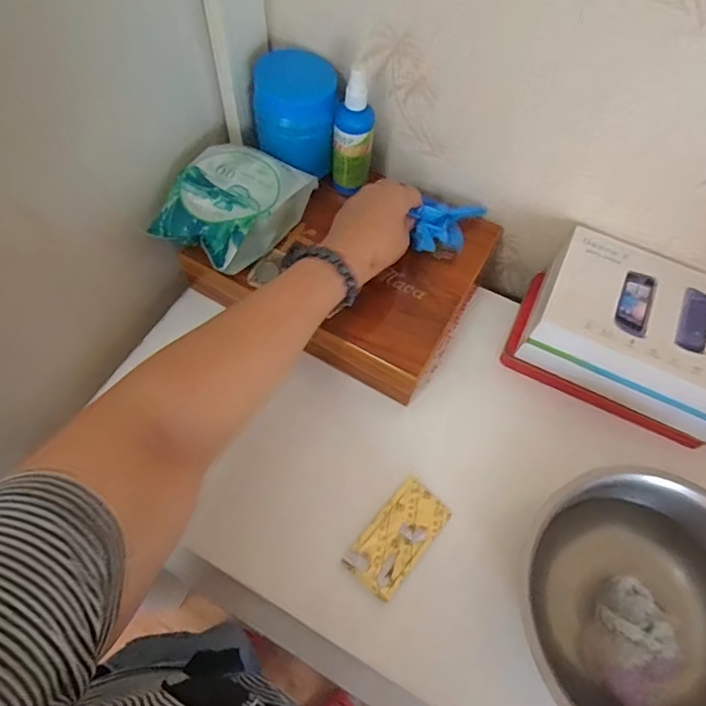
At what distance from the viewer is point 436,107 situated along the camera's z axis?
1.525ft

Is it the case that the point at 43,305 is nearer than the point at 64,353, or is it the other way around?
the point at 43,305

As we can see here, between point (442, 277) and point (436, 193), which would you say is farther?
point (436, 193)

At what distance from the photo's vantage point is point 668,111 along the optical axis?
1.236ft

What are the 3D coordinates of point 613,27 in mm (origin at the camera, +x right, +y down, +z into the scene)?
(192, -239, 355)

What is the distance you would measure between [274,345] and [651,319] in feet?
1.109

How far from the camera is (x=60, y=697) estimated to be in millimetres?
212

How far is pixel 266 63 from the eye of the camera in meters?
0.461

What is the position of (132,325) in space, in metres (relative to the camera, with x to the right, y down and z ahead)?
(-0.247, -0.031, 0.531)

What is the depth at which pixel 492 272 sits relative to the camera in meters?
0.595

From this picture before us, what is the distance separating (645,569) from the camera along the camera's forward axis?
0.410 meters

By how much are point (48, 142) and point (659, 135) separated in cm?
45.0

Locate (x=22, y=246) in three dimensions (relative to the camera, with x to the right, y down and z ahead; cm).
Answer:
(-21.7, -7.0, 30.9)

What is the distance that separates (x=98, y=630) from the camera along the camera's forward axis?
0.234 meters

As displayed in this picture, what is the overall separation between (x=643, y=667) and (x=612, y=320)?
275 millimetres

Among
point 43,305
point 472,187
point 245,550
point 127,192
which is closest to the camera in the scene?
point 43,305

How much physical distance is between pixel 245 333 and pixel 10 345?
0.180 meters

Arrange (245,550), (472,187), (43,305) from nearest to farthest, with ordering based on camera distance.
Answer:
(43,305), (245,550), (472,187)

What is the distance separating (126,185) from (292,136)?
6.69 inches

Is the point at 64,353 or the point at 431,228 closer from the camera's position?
the point at 64,353

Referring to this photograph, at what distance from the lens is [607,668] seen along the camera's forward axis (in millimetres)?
380

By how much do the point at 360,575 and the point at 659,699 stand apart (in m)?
0.239

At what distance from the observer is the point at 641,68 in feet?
1.203
